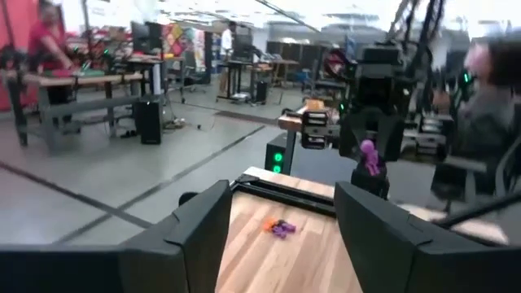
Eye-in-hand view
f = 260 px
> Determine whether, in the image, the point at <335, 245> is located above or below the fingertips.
below
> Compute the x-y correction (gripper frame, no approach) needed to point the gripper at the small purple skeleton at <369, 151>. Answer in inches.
4.2 right, then 1.8 down
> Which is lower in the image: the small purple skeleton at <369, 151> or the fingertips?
the fingertips
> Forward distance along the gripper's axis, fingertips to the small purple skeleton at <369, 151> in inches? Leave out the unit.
6.7
